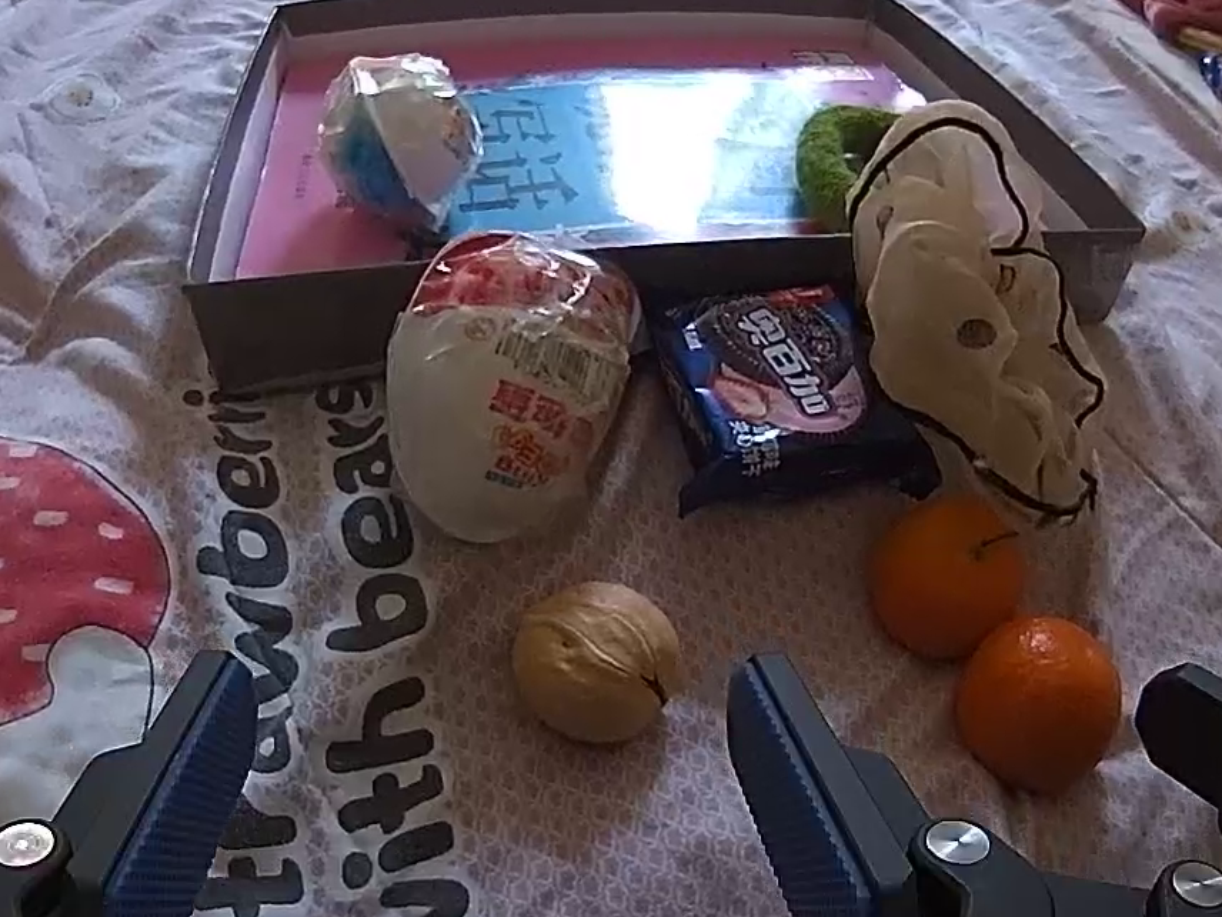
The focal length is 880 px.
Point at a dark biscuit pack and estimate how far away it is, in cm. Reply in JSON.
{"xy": [780, 380], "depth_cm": 20.8}
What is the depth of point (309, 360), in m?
0.24
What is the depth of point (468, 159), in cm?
26.9
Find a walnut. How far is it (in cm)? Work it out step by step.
Pixel: (597, 662)
Edge pixels: (511, 664), (680, 664)
Apparent size = 680 - 511 = 169 px
Real size ≈ 3.4 cm
Depth = focal length × real size / apparent size = 880 × 3.4 / 169 = 17.7 cm
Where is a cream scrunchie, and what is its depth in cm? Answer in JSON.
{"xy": [972, 302], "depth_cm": 17.5}
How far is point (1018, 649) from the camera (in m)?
0.16
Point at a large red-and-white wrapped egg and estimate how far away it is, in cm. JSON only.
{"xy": [508, 394], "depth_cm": 17.9}
